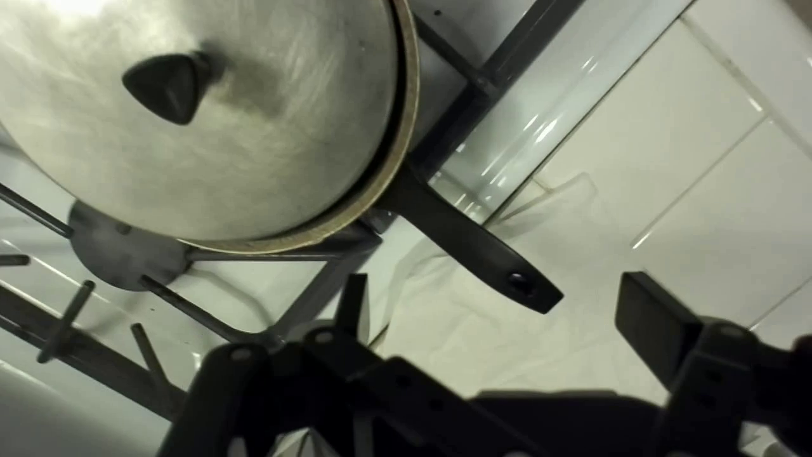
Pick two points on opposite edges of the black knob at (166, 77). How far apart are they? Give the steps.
True span ≈ 1.9 cm
Opposite edges: (150, 111), (178, 55)
Span in pixels = √((178 − 150)² + (111 − 55)²) = 63 px
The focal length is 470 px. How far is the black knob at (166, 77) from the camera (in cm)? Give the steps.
Distance from the camera = focal length × true span ÷ span in pixels = 470 × 1.9 ÷ 63 = 14.2 cm
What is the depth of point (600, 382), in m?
0.34
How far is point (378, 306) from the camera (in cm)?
33.1
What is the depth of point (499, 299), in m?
0.32
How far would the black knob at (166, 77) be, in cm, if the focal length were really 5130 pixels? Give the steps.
Distance from the camera = focal length × true span ÷ span in pixels = 5130 × 1.9 ÷ 63 = 154.7 cm
